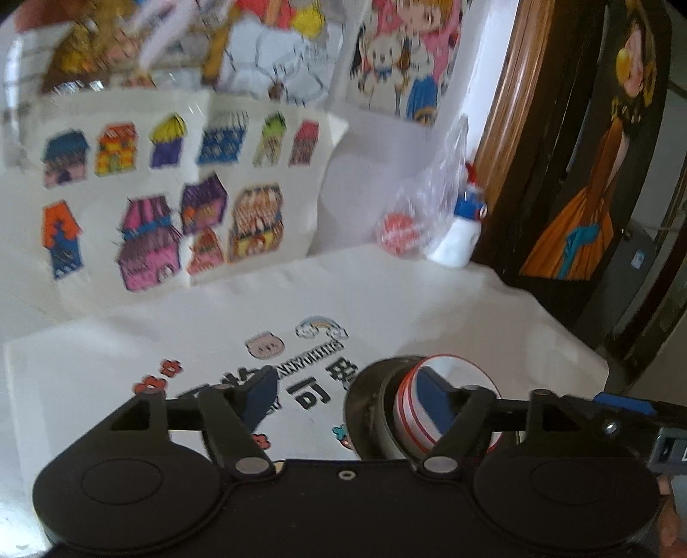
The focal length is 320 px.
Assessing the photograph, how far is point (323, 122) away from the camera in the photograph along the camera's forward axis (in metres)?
0.375

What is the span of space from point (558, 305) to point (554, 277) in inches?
9.48

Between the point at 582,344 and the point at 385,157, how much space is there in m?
0.504

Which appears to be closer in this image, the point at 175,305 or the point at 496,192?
the point at 175,305

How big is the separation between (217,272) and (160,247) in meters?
0.090

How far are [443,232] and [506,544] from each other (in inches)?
21.85

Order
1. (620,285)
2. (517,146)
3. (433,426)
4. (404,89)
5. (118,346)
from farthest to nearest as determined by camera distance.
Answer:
1. (620,285)
2. (517,146)
3. (404,89)
4. (118,346)
5. (433,426)

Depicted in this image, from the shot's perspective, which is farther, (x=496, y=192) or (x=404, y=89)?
(x=496, y=192)

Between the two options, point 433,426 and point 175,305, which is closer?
point 433,426

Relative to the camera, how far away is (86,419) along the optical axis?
0.189m

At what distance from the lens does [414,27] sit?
363mm

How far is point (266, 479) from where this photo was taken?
0.177 feet

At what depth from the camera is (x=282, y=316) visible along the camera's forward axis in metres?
0.371

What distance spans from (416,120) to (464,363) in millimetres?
448

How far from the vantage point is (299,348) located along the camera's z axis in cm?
33.5

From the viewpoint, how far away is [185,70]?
8.70 inches

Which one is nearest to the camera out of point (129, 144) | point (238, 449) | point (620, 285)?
point (238, 449)

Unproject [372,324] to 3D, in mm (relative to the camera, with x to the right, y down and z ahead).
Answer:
(33, 36, 399)

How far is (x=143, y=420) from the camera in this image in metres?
0.078

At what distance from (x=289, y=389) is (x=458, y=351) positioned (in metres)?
0.224

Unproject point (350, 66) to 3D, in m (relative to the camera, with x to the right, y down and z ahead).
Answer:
(0.006, -0.304, 0.346)

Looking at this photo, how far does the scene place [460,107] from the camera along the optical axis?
0.570 metres

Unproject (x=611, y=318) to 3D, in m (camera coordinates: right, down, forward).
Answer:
(1.717, 0.148, 1.552)
